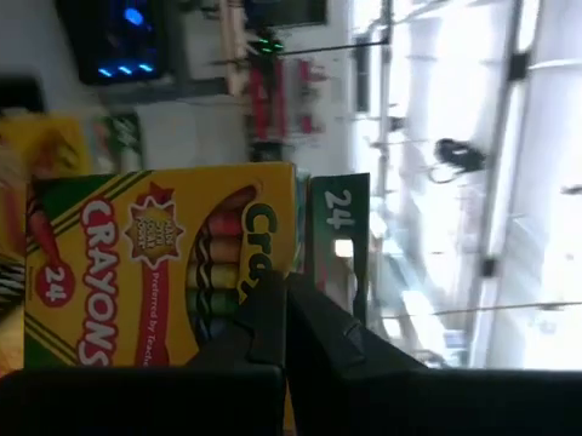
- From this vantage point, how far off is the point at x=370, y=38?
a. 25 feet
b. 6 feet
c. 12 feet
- c
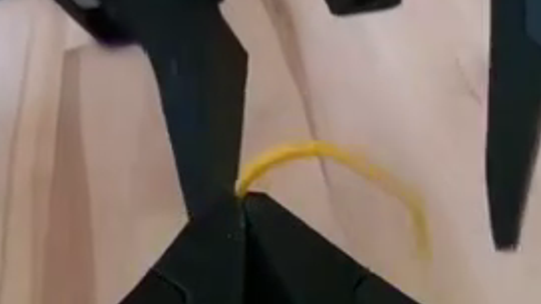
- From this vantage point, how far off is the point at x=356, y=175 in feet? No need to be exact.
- 1 foot
